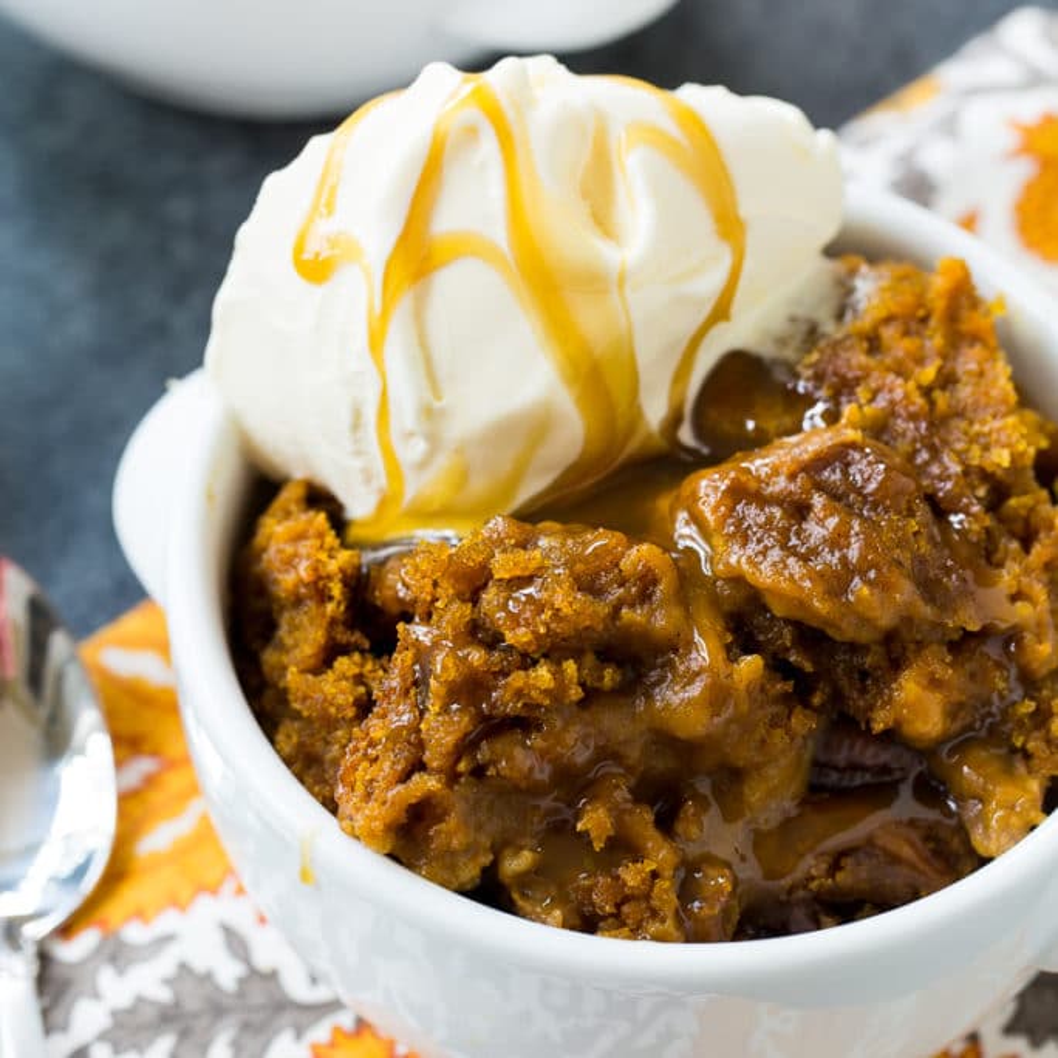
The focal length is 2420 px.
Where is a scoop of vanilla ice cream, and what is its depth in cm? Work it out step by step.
Position in the image: (508, 285)
Opposite edges: (225, 396), (832, 155)
Size in the image = √((832 − 225)² + (396 − 155)²) = 653 px
Physical size ≈ 6.5 cm
Distance = focal length × physical size / size in the image = 2420 × 6.5 / 653 = 24.1 cm
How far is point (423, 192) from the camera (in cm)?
23.6
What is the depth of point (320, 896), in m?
0.22
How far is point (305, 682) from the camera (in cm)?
23.2
